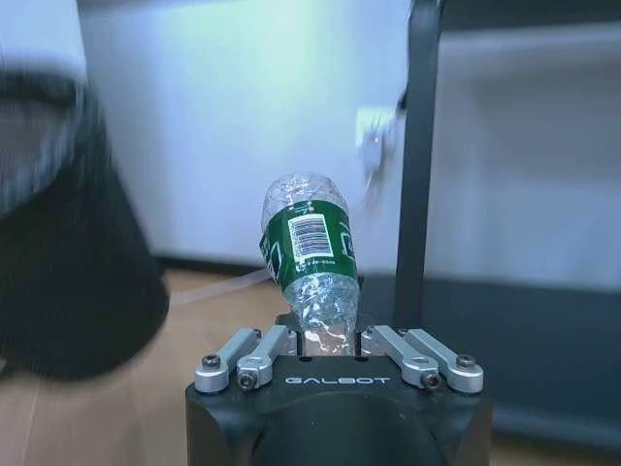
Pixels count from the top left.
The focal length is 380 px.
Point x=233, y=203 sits 0.981 m from the camera.
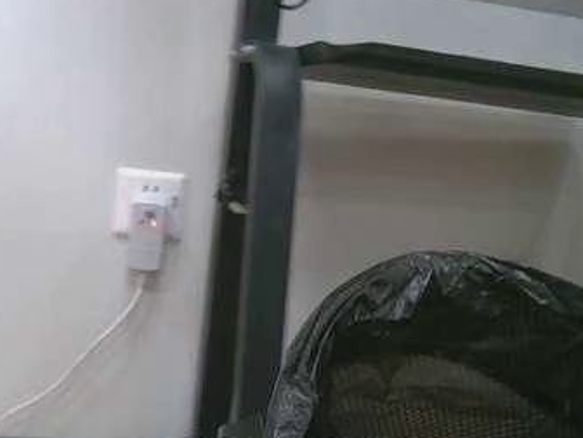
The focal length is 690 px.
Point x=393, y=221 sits 0.944 m from the camera.
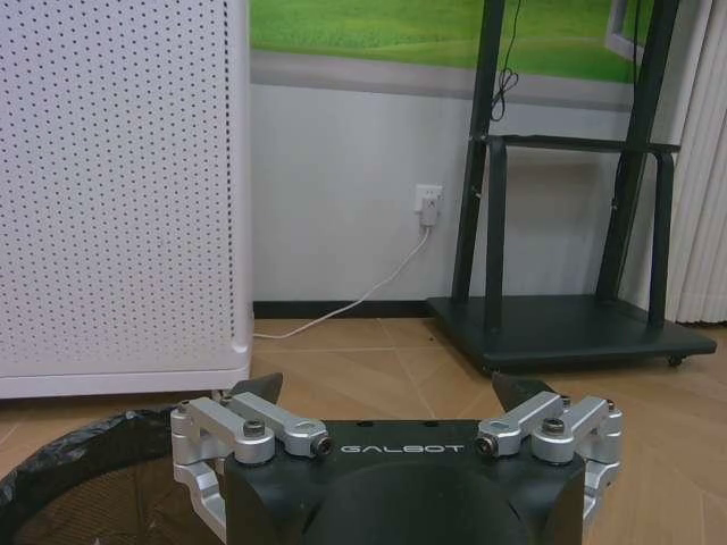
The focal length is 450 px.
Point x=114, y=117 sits 0.722 m from the camera.
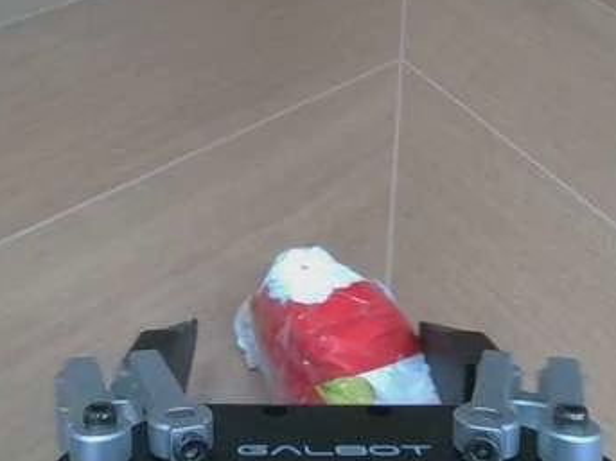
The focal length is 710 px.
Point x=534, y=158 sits 0.332 m from the camera.
